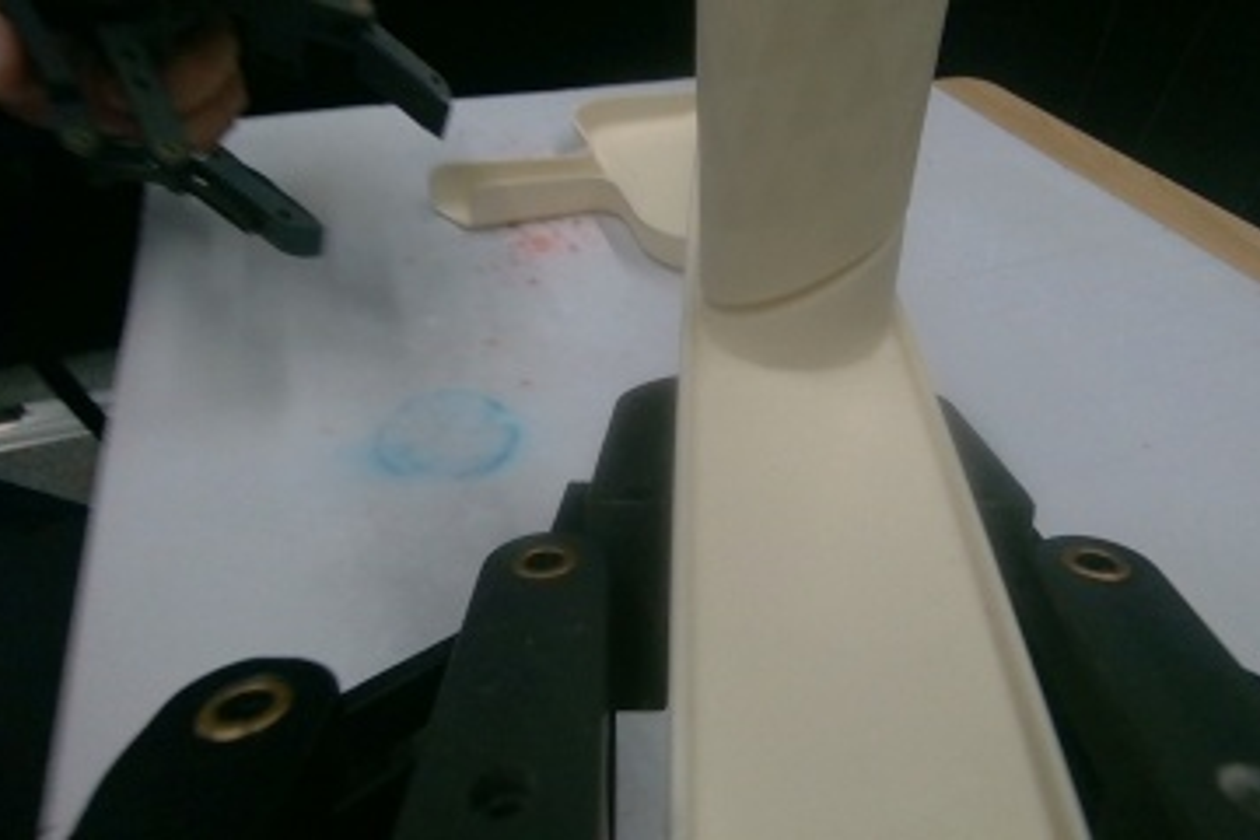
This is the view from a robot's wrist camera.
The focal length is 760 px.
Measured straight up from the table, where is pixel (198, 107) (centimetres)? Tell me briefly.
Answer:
Pixel (198, 107) is 7.6 cm above the table.
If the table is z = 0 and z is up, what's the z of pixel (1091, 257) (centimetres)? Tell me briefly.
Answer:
Pixel (1091, 257) is 0.0 cm above the table.
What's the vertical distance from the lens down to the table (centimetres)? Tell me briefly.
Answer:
The camera is 19.1 cm above the table.
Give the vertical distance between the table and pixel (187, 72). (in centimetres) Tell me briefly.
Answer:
Measured up from the table, pixel (187, 72) is at 8.8 cm.
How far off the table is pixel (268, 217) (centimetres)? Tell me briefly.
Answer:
Relative to the table, the height of pixel (268, 217) is 6.2 cm.
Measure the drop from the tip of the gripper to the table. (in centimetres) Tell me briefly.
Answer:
To bring its tips level with the table, the hand must descend 11.0 cm.
